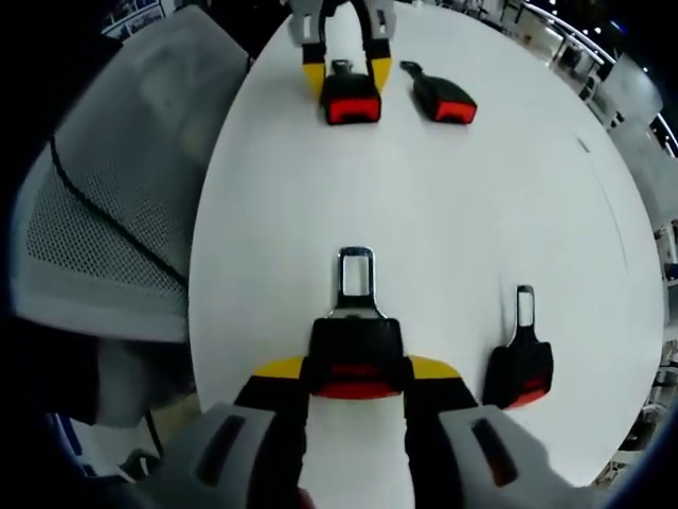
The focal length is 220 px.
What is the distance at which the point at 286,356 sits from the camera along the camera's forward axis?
12.6 centimetres

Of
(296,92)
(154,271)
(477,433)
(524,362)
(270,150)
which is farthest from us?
(296,92)

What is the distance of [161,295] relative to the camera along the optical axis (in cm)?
12.5

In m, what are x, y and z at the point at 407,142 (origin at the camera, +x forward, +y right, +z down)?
(0.171, 0.052, -0.102)

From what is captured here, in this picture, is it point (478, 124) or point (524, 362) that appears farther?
point (478, 124)

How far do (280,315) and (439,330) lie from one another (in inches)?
3.95

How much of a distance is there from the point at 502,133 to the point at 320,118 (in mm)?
206

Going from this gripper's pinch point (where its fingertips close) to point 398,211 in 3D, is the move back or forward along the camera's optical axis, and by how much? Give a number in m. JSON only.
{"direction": "forward", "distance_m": 0.026}

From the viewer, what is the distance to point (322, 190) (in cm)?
15.7

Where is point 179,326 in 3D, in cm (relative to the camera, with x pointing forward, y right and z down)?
(13.0, -12.7, 5.0)

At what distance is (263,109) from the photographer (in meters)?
0.19

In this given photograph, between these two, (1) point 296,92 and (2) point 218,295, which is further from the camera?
(1) point 296,92

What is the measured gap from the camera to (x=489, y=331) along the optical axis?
127 millimetres

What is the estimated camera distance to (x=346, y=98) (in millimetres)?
150

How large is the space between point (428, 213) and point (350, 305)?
8.5 cm

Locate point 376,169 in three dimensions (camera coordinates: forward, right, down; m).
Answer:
(0.162, 0.023, -0.071)

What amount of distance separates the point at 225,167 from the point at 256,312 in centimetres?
13.3

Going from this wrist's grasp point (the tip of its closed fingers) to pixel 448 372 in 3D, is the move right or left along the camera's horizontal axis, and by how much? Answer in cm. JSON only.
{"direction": "right", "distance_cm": 4.1}

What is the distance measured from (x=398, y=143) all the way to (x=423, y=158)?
0.081 ft

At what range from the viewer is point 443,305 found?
13.3 centimetres

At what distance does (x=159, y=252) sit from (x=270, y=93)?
0.690ft

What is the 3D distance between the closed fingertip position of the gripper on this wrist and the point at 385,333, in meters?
0.03

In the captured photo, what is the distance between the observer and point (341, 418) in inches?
4.50

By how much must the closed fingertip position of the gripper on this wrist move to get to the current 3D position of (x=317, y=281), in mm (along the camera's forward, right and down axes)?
(13, -23, -49)

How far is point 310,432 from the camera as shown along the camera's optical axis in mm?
111

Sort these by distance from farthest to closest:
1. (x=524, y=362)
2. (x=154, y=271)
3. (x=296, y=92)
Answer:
1. (x=296, y=92)
2. (x=154, y=271)
3. (x=524, y=362)

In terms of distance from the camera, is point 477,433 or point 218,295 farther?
point 218,295
